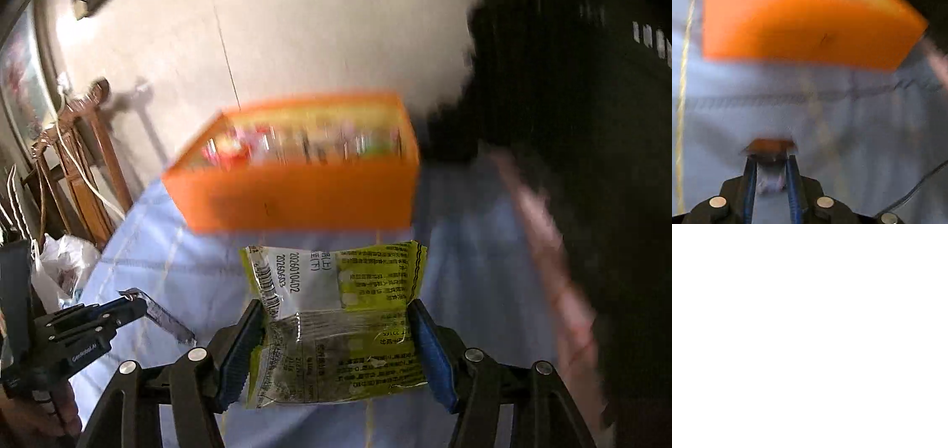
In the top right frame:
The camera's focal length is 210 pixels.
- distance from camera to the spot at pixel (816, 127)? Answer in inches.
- approximately 9.3 in
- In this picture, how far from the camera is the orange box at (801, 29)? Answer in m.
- approximately 0.244 m
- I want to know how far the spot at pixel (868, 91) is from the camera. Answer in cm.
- approximately 30.5 cm
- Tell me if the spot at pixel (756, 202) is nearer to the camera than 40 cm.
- yes
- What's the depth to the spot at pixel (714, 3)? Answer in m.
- approximately 0.181 m
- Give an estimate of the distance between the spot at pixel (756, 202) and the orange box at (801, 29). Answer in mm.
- approximately 198 mm
